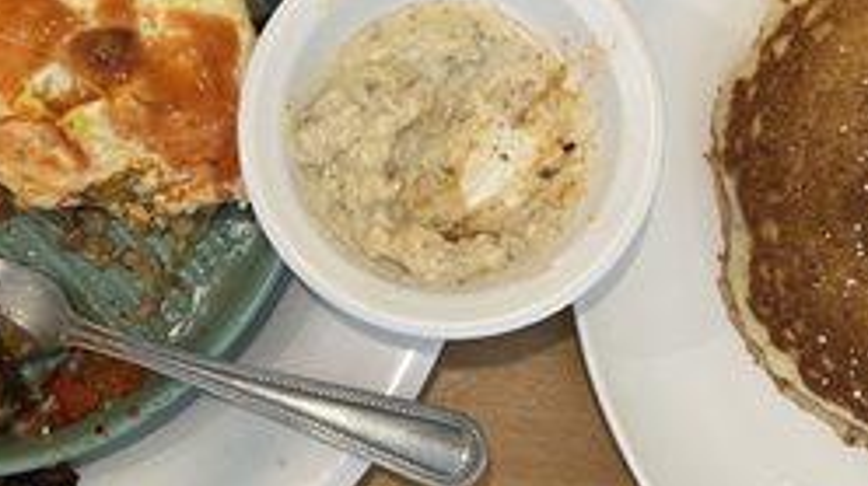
The z-distance from the camera to the white bowl at (537, 8) is 51.2 centimeters.
